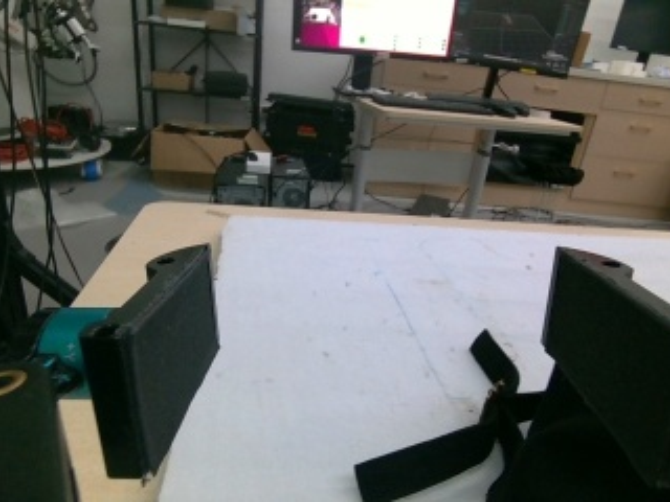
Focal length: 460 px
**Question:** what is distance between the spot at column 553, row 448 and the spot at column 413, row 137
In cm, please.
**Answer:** 269.2 cm

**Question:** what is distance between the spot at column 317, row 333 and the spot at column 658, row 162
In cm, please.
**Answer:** 335.9 cm

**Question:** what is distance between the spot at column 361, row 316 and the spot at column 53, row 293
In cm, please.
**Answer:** 102.3 cm

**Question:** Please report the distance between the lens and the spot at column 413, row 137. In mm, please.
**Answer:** 2702 mm

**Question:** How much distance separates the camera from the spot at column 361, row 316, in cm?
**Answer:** 31.0 cm

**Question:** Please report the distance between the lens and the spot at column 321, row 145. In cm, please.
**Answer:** 287.5 cm

